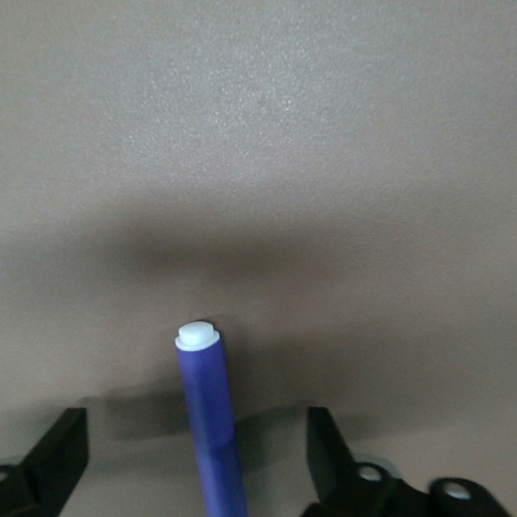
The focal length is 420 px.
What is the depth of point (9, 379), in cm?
14.8
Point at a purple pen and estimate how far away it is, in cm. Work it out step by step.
Position in the image: (210, 425)
Edges: (189, 423), (233, 417)
Size in pixels = sqrt((233 - 189)^2 + (423 - 417)^2) = 44 px
True size: about 1.5 cm
Distance from the camera = focal length * true size / size in pixels = 420 * 1.5 / 44 = 14.3 cm
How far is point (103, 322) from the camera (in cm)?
14.3
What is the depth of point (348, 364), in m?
0.145
